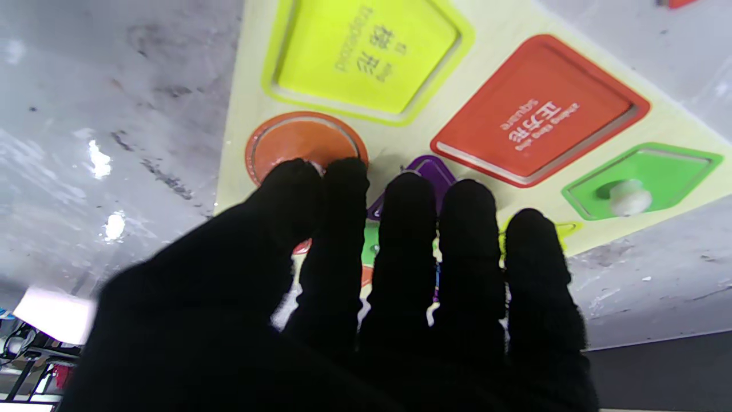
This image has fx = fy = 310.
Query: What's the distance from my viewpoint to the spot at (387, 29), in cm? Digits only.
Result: 7.8
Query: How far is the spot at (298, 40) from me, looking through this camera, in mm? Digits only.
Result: 81
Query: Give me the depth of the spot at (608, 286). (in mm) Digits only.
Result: 228
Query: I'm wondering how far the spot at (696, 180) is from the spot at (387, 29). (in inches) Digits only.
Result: 5.2
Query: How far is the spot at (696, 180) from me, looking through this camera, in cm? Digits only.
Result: 11.7
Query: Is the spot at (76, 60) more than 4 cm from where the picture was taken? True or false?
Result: true
